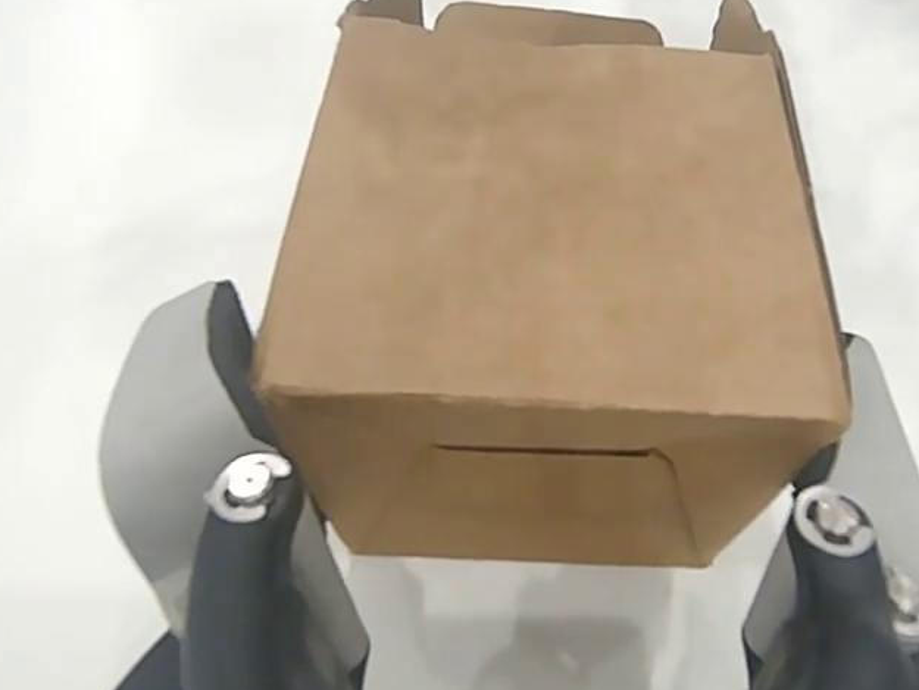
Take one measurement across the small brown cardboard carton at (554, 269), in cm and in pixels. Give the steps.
True size: about 7.5 cm
Opposite edges: (279, 256), (829, 282)
Size in pixels = sqrt((829 - 279)^2 + (282 - 256)^2) = 551 px
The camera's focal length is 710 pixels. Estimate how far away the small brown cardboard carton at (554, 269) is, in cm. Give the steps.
Depth = focal length * true size / size in pixels = 710 * 7.5 / 551 = 9.7 cm
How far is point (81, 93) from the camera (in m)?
0.23
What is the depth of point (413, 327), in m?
0.09
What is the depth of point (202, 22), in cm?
25.1
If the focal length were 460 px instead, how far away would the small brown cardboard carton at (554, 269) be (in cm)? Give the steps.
Depth = focal length * true size / size in pixels = 460 * 7.5 / 551 = 6.3 cm
